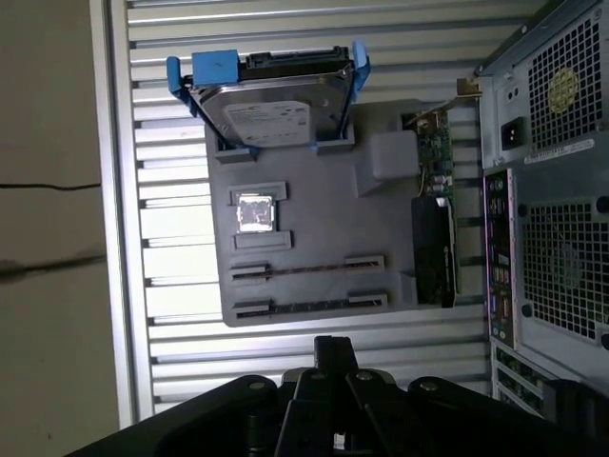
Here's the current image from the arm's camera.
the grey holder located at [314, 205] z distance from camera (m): 0.367
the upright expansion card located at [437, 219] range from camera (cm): 29.7
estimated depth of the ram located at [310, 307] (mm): 370
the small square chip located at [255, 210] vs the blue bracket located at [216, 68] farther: small square chip
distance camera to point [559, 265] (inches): 10.3
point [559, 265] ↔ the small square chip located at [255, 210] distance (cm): 24.9
